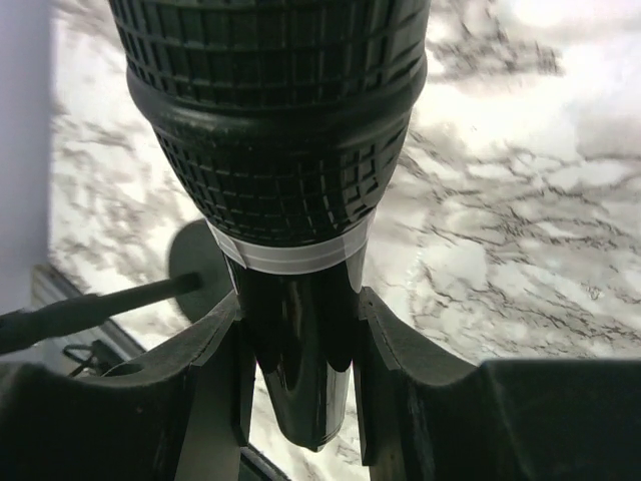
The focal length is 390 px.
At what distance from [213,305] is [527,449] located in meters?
0.35

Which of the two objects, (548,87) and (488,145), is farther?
(488,145)

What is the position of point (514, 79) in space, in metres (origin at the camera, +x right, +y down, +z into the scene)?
(0.105, -0.090, 0.215)

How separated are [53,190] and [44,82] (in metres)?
0.14

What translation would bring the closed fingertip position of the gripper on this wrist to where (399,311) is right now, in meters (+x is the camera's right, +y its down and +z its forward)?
(0.059, 0.028, 0.126)

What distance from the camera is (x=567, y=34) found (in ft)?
0.65

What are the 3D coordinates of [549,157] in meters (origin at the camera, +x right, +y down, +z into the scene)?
(0.123, -0.046, 0.211)

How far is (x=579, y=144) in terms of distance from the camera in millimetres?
203

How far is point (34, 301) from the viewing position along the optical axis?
634mm

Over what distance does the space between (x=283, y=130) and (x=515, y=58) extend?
215 mm

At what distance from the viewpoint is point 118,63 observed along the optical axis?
0.41 m

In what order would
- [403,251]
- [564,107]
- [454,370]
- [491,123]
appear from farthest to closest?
1. [403,251]
2. [491,123]
3. [564,107]
4. [454,370]

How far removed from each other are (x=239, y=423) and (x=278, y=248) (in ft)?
0.19

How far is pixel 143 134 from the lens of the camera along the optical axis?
1.331 ft

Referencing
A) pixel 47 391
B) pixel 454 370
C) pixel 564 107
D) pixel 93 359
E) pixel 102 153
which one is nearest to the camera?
pixel 47 391

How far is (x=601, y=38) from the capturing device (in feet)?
0.63

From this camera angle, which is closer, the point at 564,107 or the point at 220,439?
the point at 220,439

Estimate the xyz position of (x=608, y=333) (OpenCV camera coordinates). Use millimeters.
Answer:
(153, 49, 209)

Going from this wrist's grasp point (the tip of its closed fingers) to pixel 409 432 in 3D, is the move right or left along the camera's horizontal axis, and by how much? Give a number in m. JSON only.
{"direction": "right", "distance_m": 0.018}

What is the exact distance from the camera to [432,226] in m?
0.25

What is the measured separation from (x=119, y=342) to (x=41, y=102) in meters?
0.34

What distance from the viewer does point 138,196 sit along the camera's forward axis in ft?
1.40

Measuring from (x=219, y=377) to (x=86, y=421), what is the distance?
1.64 inches

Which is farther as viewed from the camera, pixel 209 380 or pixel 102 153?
pixel 102 153

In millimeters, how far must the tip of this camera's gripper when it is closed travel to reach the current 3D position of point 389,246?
135

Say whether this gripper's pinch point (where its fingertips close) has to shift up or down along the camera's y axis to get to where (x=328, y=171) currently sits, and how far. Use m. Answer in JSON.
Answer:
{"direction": "up", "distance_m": 0.030}

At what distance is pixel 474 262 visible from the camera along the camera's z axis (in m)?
0.24
